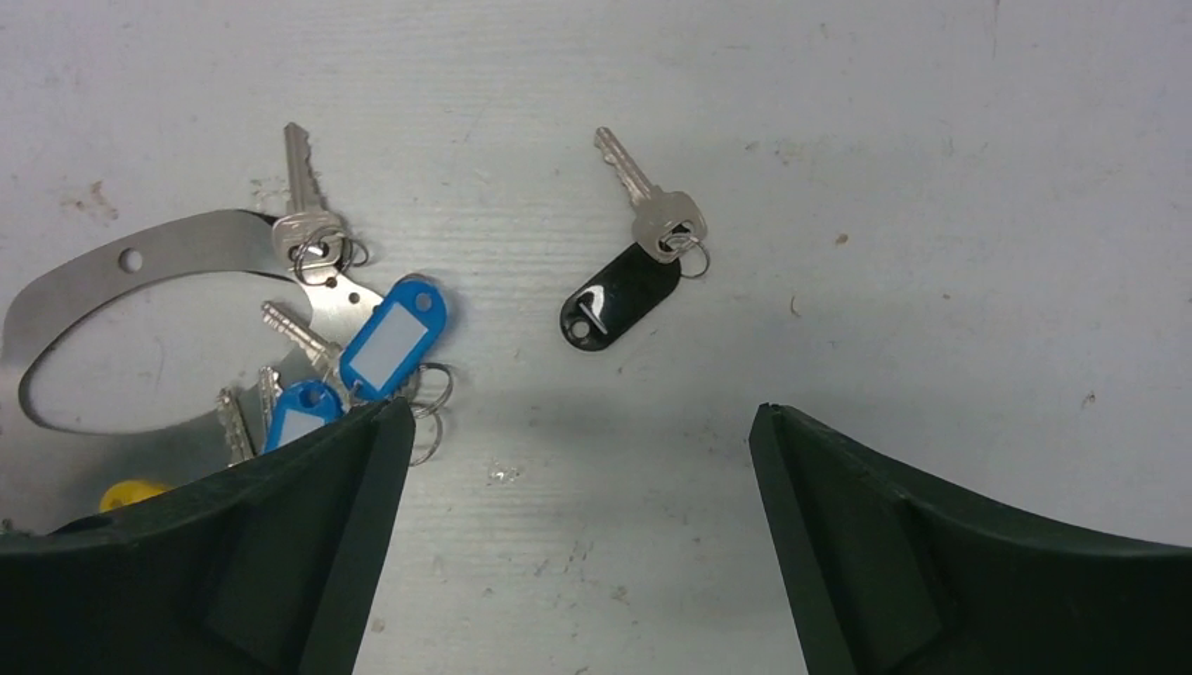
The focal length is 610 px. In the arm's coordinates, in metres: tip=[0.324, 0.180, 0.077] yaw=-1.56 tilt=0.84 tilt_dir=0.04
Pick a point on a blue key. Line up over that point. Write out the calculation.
Blue key: pixel (399, 333)
Where the gripper would land: (589, 380)
Error right in the picture ~ -0.064 m
Error up in the picture ~ 0.017 m
Picture right, in the arm's axes = (cos(yaw), sin(yaw)) = (cos(-1.56), sin(-1.56)) = (0.011, -1.000)
Picture up, in the arm's axes = (-sin(yaw), cos(yaw)) = (1.000, 0.011)
Move = error right * picture right + error up * picture up = -0.064 * (0.011, -1.000) + 0.017 * (1.000, 0.011) = (0.016, 0.064) m
Goal = tip + move = (0.324, 0.180) + (0.016, 0.064) = (0.340, 0.244) m
Length of the move = sqrt(0.016**2 + 0.064**2) = 0.066 m
Lined up already (within 0.02 m)? 0.066 >= 0.02, so no
